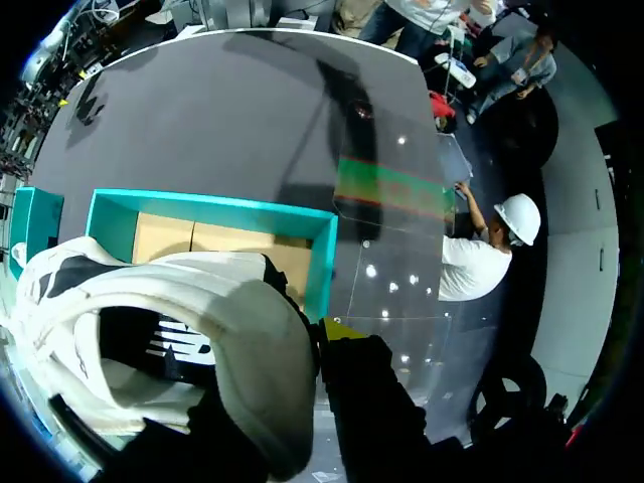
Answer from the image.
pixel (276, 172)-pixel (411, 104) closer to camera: Pixel (276, 172)
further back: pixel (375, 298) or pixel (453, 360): Pixel (453, 360)
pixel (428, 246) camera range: 40.4cm
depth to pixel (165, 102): 34.6cm
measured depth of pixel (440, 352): 39.2cm
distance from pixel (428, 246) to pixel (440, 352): 26.3cm
